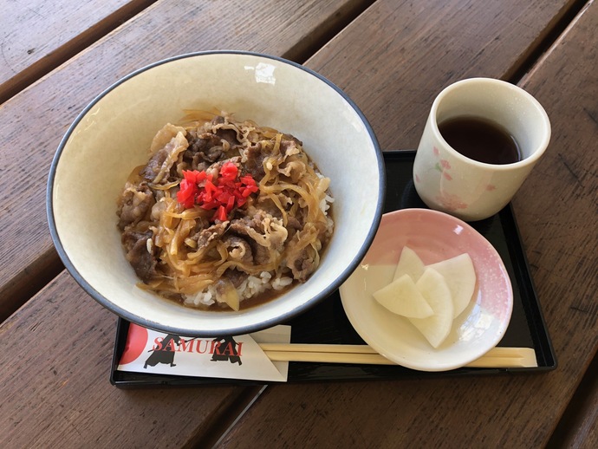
Width-wise, the pink plate comes in at 0.08 meters.
Width-wise, the teacup comes in at 0.06 meters.
Width-wise, the white ceramic bowl located at (x=164, y=103) comes in at 0.17 meters.
